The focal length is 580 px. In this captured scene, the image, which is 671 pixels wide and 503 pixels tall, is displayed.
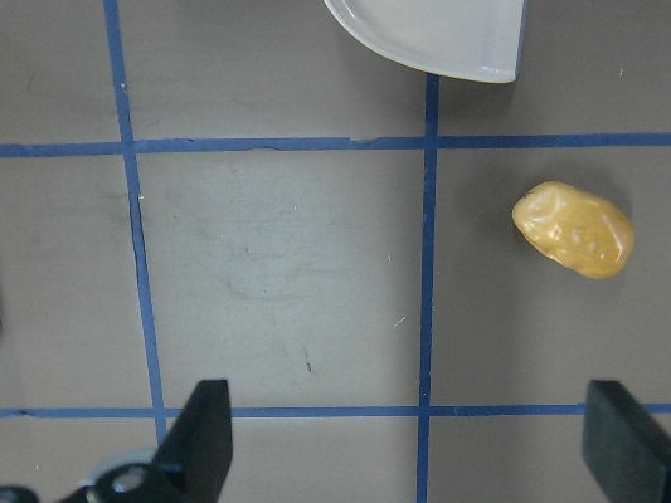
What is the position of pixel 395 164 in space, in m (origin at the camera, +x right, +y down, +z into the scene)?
(0.047, -0.068, 0.454)

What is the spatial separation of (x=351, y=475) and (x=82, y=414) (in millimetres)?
234

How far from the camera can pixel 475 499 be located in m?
0.501

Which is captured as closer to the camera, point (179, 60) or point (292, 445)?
point (179, 60)

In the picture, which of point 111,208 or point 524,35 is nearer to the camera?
point 524,35

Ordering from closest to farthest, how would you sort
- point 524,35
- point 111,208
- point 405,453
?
point 524,35 → point 111,208 → point 405,453

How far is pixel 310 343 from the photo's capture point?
481 millimetres

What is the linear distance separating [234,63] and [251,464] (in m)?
0.330

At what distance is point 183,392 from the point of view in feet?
1.611

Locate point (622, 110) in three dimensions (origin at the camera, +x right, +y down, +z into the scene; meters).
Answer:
(0.222, -0.110, 0.443)

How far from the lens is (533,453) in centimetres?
49.3

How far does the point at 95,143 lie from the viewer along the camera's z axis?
0.457m

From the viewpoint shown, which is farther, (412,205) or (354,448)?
(354,448)

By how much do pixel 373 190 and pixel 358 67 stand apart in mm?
94

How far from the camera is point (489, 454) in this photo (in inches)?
19.44

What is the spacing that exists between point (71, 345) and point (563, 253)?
0.397m

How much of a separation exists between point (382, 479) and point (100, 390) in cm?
25.1

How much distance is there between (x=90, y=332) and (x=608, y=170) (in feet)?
1.433

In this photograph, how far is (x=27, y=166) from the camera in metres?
0.461

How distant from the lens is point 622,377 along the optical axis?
480mm

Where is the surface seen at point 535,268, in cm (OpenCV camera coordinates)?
(16.2, 1.4, 46.5)

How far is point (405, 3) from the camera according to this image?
41.9 centimetres

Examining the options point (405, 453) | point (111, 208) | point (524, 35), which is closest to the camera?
point (524, 35)
